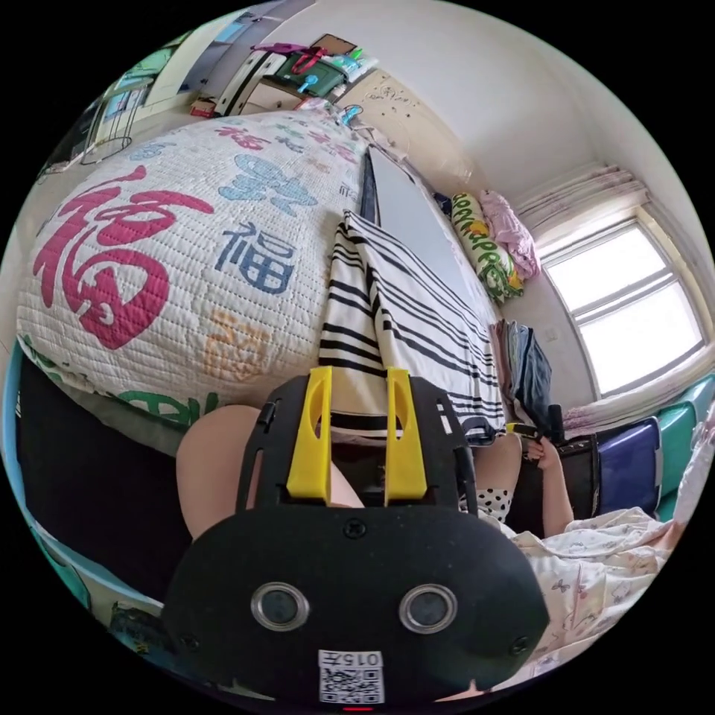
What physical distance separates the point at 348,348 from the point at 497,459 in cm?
92.4

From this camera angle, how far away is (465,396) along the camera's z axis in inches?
24.56

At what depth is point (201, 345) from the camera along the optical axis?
239 millimetres

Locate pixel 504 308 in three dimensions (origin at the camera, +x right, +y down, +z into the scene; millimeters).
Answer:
(2010, -798, 2443)

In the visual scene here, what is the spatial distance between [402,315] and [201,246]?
0.435 metres

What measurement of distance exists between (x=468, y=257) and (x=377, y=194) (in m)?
1.874

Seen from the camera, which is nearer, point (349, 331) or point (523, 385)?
point (349, 331)

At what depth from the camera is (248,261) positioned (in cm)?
27.2

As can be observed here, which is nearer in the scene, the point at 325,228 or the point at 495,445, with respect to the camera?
the point at 325,228

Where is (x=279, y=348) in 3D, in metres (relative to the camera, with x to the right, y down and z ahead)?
(-0.121, -0.026, 0.302)

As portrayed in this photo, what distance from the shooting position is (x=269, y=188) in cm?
36.2

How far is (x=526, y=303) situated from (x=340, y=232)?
2.885 metres

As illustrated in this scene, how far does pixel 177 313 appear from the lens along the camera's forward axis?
0.206m

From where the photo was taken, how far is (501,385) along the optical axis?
3.618 ft

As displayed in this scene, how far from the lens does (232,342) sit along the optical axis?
0.859 ft

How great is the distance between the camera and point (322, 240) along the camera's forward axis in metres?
0.425

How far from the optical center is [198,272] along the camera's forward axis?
0.714 feet

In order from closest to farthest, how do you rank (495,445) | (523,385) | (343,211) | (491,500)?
1. (343,211)
2. (491,500)
3. (495,445)
4. (523,385)

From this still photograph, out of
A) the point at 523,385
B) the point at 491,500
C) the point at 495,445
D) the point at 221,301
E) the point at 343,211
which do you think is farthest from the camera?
the point at 523,385

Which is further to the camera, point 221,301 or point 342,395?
point 342,395

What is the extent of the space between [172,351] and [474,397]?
2.694ft

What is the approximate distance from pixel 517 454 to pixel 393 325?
944 millimetres

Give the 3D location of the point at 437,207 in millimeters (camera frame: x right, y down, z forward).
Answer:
(1019, -2077, 2171)
